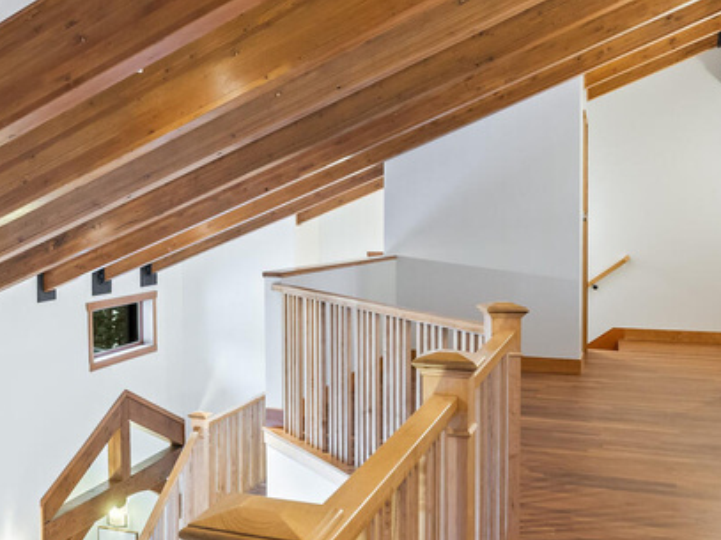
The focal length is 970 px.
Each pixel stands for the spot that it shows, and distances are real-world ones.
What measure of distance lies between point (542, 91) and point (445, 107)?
4.34ft

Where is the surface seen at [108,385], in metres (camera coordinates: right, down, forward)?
(-2.45, 1.13, 9.19)

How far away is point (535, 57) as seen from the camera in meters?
6.83

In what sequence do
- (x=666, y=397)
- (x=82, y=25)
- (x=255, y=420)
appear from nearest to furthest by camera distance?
(x=82, y=25) < (x=666, y=397) < (x=255, y=420)

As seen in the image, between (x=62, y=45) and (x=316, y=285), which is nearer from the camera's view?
(x=62, y=45)

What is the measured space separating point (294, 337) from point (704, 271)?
526cm

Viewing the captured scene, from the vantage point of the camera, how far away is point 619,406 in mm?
7082

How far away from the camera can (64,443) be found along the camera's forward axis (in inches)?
321

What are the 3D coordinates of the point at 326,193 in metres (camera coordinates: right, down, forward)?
(-0.39, -0.79, 10.16)

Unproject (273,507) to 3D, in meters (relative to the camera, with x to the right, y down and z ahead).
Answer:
(-0.12, 0.33, 1.35)

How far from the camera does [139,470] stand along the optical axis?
9.98 metres

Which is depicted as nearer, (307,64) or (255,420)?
(307,64)

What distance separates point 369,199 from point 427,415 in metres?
11.4

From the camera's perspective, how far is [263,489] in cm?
1033

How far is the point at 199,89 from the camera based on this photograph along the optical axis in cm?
417

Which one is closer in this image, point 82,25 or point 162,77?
point 82,25

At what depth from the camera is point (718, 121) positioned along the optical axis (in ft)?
34.3

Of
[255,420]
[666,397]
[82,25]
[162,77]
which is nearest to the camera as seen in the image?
[82,25]

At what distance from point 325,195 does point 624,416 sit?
442 cm

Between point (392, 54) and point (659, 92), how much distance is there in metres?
6.36

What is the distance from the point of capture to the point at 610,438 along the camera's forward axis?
239 inches

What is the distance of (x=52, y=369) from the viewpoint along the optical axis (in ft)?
26.3

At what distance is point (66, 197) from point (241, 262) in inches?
242
